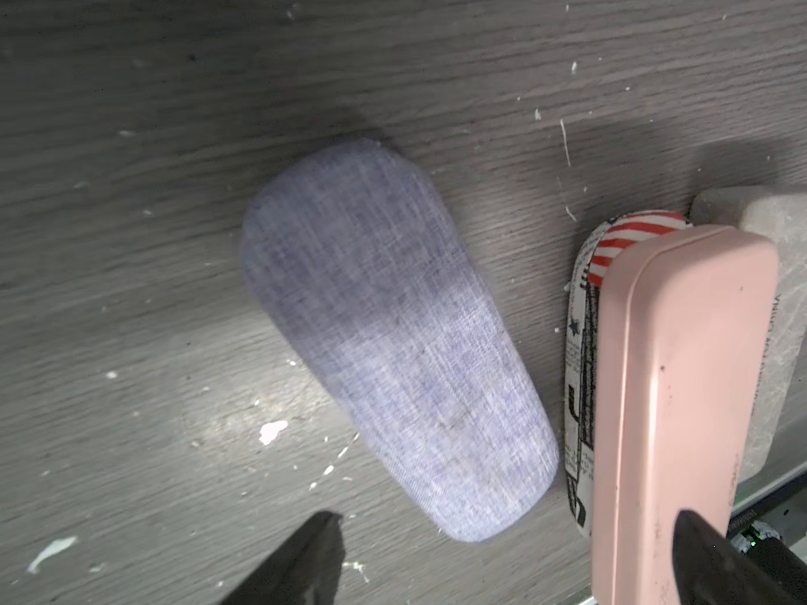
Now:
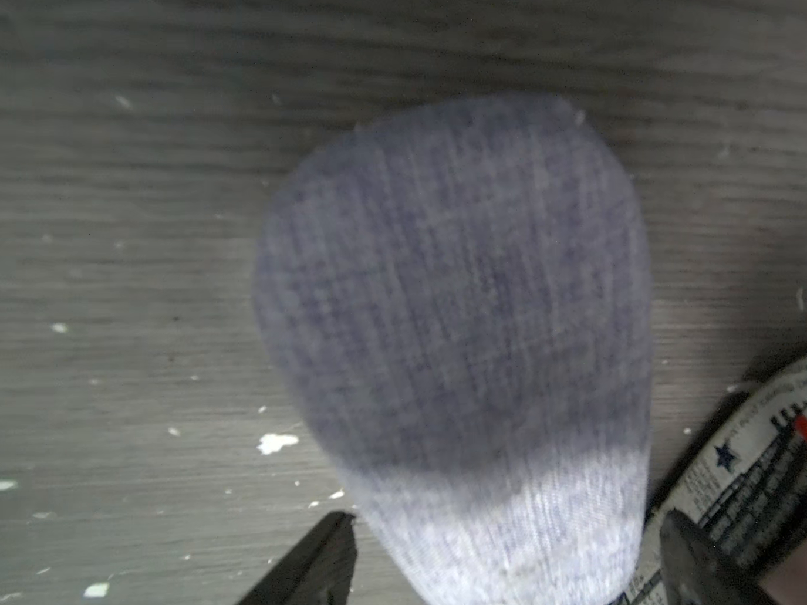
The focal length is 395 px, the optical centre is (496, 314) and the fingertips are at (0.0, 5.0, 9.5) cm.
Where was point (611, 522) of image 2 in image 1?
[500, 373]
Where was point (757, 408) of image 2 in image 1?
[574, 285]
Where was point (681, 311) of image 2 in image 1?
[503, 243]
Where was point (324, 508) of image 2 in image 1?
[321, 490]
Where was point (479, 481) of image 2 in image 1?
[395, 344]
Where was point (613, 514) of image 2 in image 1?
[499, 366]
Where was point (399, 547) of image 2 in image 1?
[368, 423]
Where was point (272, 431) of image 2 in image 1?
[267, 420]
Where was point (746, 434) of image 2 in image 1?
[576, 305]
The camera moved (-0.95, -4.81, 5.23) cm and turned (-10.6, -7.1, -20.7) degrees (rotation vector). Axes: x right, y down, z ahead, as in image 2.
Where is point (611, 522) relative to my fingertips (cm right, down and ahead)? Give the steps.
Match in image 1: (500, 373)
Lens distortion: small
Corrected for the turn = (500, 373) rotated by (10.6, 7.1, 20.7) degrees = (540, 307)
Parallax in y = 307 - 522 = -215 px
Pixels from centre = 307 - 314 = -7 px
Depth = (focal length * move down - pixels from centre * move ahead) / parallax = (395 * (-4.81) - (-7) * 5.23) / (-215) = (-1899.95 - (-36.61)) / (-215) = -1863.34 / (-215) = 8.7 cm
Right of the camera ≈ 2.5 cm
Down from the camera ≈ 4.3 cm
Offset = (right, down, depth) - fingertips = (2.5, 4.3, 8.7) - (0.0, 5.0, 9.5) = (2.5, -0.7, -0.8) cm
Is that point where the fingertips would close? maybe
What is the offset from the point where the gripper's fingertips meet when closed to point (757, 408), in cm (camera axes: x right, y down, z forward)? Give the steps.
Match in image 1: (574, 285)
Lens distortion: small
Corrected for the turn = (574, 285) rotated by (10.6, 7.1, 20.7) degrees = (647, 250)
Parallax in y = 250 - 408 = -158 px
Pixels from centre = 250 - 314 = -64 px
Depth = (focal length * move down - pixels from centre * move ahead) / parallax = (395 * (-4.81) - (-64) * 5.23) / (-158) = (-1899.95 - (-334.72)) / (-158) = -1565.23 / (-158) = 9.9 cm
Right of the camera ≈ 6.5 cm
Down from the camera ≈ 2.2 cm
Offset = (right, down, depth) - fingertips = (6.5, 2.2, 9.9) - (0.0, 5.0, 9.5) = (6.5, -2.8, 0.4) cm
Is that point where the fingertips would close? no
